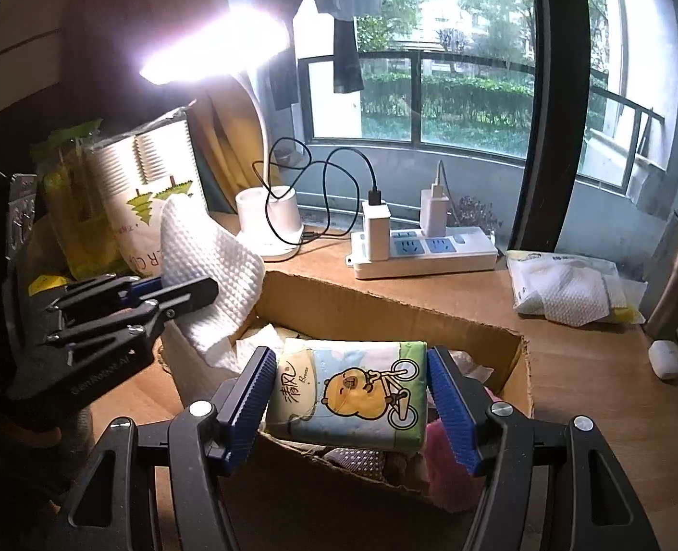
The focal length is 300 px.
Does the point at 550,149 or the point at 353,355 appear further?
the point at 550,149

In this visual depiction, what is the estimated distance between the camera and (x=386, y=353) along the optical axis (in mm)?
115

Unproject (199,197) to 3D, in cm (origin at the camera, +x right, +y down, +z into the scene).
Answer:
(-18.3, -10.1, 34.8)

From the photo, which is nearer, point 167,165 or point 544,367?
point 544,367

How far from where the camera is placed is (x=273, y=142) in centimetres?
42.5

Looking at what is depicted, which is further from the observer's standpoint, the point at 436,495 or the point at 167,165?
the point at 167,165

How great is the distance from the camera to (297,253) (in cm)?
41.3

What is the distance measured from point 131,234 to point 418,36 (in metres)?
0.513

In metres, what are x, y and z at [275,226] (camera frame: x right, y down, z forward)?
(-0.089, -0.069, 0.404)

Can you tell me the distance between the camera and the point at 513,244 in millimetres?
463

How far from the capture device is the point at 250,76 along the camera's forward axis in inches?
12.07

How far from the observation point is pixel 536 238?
1.311 ft

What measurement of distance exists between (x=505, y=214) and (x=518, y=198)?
0.131 ft

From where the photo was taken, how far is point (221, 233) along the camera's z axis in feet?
0.614

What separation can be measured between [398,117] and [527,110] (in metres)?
0.224

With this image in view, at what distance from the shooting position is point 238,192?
1.538 feet

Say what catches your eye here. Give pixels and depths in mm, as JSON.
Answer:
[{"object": "tissue pack", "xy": [350, 393], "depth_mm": 106}]

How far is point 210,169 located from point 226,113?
0.113 meters
